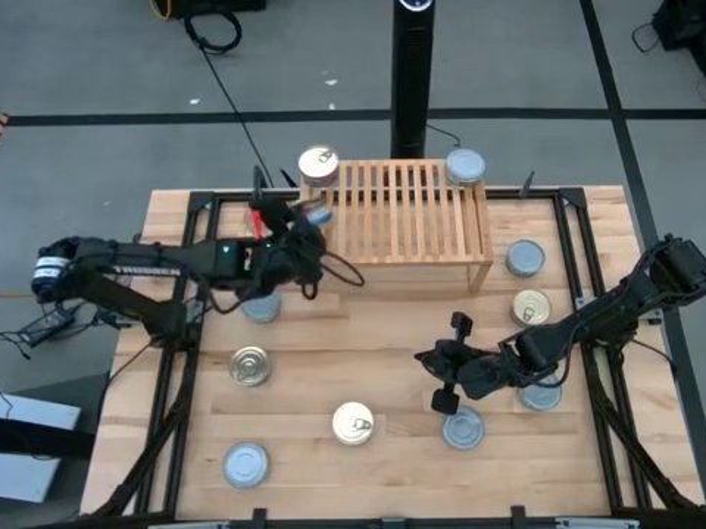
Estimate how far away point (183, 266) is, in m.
0.682
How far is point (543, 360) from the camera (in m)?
0.742
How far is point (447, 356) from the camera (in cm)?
79.4
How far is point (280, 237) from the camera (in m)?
0.801
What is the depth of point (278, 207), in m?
0.783
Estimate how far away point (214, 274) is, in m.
0.682
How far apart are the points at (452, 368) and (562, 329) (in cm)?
19.0
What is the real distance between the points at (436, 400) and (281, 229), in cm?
40.3
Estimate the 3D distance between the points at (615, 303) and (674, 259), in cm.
10.6
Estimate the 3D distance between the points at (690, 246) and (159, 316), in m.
0.900
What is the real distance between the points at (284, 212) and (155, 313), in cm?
32.6
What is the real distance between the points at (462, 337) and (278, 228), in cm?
39.0
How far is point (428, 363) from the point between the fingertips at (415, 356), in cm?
4.4
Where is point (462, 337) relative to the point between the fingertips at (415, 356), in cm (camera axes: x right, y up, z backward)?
8.5, 4.5, 4.5
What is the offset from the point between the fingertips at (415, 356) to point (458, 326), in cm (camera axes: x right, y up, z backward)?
7.4, 6.6, 5.9
